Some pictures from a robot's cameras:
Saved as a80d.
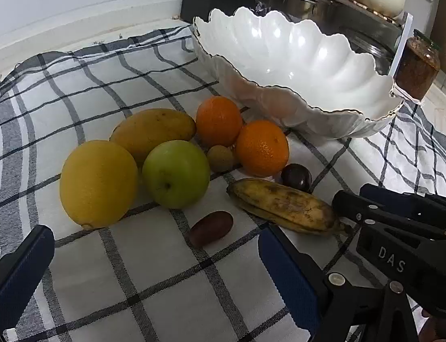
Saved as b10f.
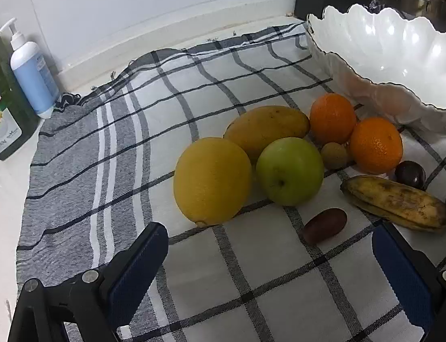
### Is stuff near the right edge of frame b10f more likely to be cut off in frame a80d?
No

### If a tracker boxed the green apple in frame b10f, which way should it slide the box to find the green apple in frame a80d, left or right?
Left

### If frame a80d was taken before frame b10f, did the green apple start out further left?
Yes

